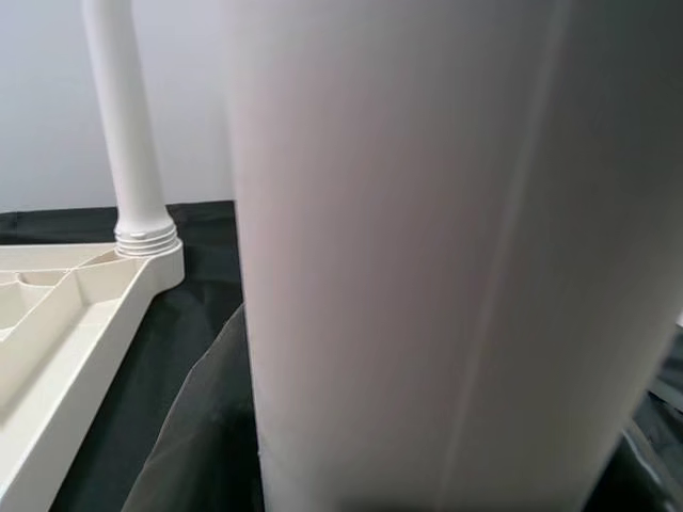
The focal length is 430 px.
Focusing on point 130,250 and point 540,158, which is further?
point 130,250

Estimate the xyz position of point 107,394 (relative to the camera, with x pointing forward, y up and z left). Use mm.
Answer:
(257, -87, 143)

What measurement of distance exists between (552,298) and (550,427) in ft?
0.07

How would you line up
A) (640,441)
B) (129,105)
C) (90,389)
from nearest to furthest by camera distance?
1. (640,441)
2. (90,389)
3. (129,105)

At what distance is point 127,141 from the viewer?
0.35 m

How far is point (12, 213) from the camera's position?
548mm

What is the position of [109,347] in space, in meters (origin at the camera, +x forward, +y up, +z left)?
(0.271, -0.062, 0.149)

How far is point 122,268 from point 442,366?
35.7 cm

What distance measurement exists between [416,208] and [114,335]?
0.29m

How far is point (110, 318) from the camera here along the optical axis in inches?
11.00

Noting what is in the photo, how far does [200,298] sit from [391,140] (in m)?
0.35

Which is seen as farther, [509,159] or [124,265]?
[124,265]

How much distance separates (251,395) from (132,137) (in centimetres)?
34.7

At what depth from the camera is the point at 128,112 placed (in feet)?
1.13

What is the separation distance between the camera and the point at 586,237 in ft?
0.14

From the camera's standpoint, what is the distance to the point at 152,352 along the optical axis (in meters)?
0.29

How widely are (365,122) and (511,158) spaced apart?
0.01 m

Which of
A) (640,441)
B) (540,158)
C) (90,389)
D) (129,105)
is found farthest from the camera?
(129,105)

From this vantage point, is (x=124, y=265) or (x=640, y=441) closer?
(x=640, y=441)

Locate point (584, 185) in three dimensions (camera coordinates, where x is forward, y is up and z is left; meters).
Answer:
(0.042, 0.006, -0.023)

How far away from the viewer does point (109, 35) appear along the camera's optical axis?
32.4 centimetres

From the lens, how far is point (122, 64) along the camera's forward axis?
1.093 feet

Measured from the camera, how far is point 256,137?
48mm
